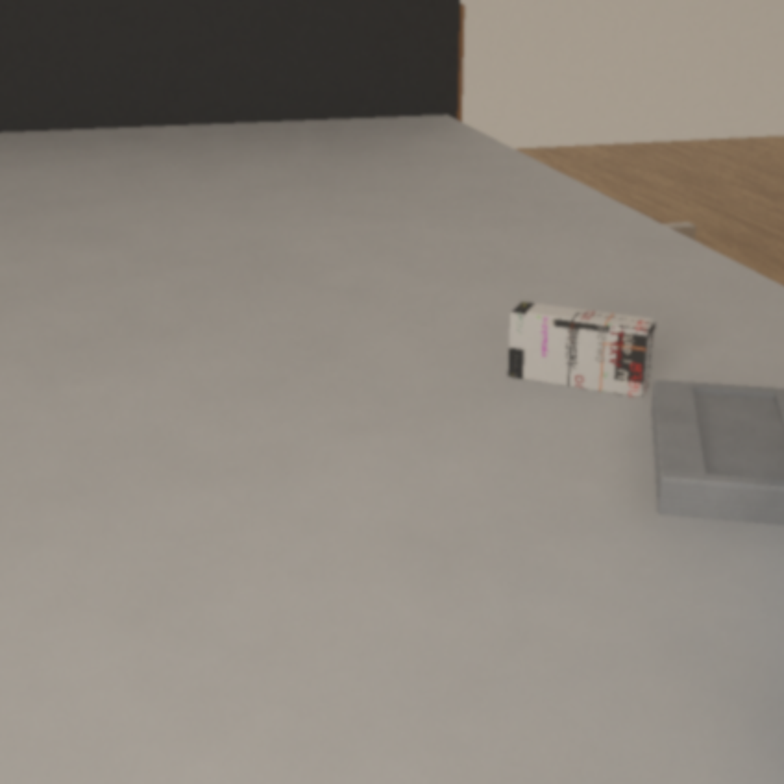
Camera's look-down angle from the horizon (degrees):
23
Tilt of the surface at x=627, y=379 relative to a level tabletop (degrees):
90
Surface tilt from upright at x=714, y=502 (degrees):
0
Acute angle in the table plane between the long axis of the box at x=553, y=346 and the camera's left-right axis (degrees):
24
